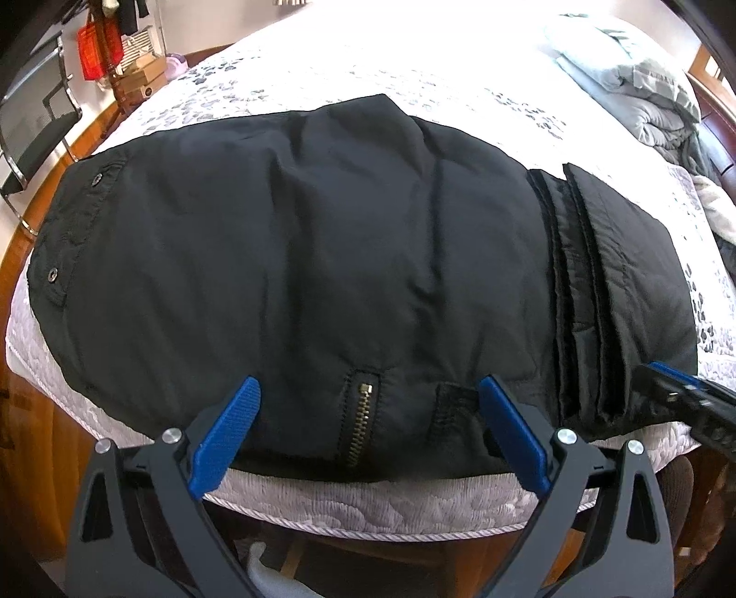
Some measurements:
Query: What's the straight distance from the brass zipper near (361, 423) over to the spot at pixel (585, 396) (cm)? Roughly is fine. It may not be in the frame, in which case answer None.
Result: 13 cm.
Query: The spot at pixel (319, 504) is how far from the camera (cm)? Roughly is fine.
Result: 12 cm.
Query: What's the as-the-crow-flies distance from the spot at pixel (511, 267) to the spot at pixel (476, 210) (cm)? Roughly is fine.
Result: 4 cm.
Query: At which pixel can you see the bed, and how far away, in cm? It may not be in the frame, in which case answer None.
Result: (414, 65), 39 cm
